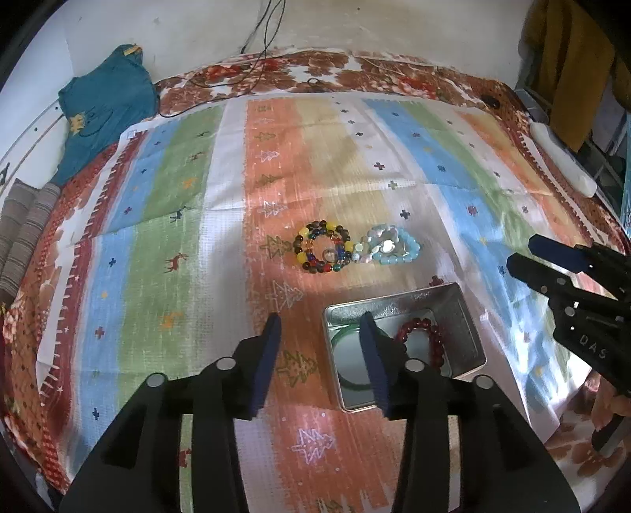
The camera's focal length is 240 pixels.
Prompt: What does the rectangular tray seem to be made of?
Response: It looks like it's made of shiny, silver-coloured metal.

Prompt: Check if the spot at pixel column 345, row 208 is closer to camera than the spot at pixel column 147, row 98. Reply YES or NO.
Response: YES

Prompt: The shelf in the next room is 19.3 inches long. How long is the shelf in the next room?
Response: 19.3 inches

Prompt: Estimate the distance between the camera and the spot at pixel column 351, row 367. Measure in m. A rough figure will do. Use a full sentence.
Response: The camera sees the spot at pixel column 351, row 367 at a depth of 0.23 m.

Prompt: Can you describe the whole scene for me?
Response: A striped, multicoloured cloth with little stars and tree shapes is spread over a brown floral fabric. Beaded bracelets lie on it, some loose and some inside a rectangular container. Dark gripper jaws reach in from the bottom, another dark gripper is at the right, and a teal cloth lies at the upper left.

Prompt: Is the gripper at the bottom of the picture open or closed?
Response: It's open.

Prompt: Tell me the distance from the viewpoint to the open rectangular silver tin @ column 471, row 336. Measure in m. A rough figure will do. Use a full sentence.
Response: Relative to the camera, the open rectangular silver tin @ column 471, row 336 sits at a depth of 0.19 m.

